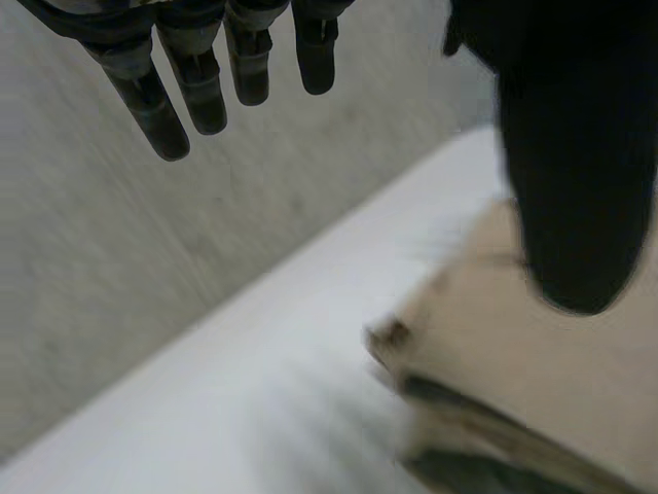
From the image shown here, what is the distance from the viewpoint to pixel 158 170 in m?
0.602

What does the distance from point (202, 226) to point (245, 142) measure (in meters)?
0.156

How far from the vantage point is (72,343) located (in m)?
0.570

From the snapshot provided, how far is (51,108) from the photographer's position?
524 mm

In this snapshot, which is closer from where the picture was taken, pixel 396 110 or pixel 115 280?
pixel 115 280

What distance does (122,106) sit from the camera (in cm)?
56.7

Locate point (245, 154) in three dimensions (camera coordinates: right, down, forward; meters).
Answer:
(-0.140, -0.158, 0.668)

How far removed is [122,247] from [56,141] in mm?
163

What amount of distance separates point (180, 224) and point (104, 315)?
0.172m

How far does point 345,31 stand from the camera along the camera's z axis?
2.416ft

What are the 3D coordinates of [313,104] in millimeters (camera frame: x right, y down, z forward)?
(-30, -261, 720)

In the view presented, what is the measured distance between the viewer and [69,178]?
1.785ft

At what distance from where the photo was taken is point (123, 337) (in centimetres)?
60.4

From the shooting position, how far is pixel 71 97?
534 mm

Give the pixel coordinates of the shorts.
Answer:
[545, 381]

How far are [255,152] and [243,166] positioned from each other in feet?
0.105

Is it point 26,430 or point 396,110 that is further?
point 396,110
